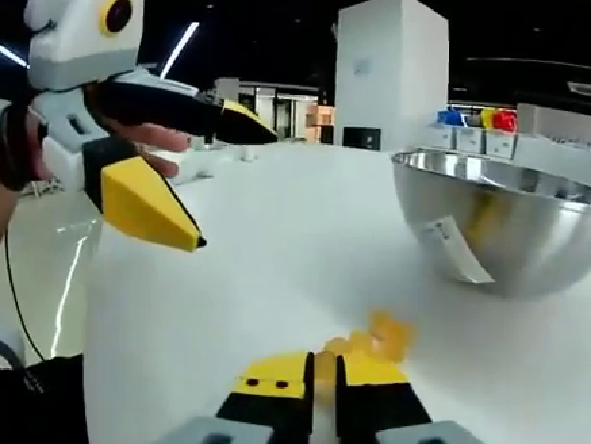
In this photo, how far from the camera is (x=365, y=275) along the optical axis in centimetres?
21.6

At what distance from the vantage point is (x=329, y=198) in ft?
1.455

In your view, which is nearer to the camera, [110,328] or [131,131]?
[110,328]

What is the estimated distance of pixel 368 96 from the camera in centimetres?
291.0

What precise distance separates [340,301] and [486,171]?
19.0 centimetres

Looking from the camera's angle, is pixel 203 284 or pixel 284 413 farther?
pixel 203 284

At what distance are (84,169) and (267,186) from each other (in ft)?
1.443

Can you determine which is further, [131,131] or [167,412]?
[131,131]

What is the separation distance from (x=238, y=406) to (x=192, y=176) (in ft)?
1.937

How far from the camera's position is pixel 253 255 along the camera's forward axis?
25.4cm

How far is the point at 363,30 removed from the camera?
278.3 cm

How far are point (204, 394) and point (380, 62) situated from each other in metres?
3.285

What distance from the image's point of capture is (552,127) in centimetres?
492.1

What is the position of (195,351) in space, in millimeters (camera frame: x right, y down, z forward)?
(-56, 70, 138)

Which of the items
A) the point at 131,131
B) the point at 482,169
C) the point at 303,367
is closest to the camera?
the point at 303,367

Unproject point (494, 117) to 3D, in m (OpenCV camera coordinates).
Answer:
(1.650, -0.887, 1.853)

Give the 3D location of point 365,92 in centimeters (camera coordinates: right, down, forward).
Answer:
(77.7, -147.4, 294.2)

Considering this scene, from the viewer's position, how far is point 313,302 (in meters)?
0.184

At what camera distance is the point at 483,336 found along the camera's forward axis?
0.441 feet

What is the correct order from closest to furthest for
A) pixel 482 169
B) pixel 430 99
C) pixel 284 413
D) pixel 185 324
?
pixel 284 413 < pixel 185 324 < pixel 482 169 < pixel 430 99

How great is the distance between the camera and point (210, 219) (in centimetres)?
34.4

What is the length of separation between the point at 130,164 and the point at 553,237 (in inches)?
7.61

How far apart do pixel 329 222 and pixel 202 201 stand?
21.4 cm
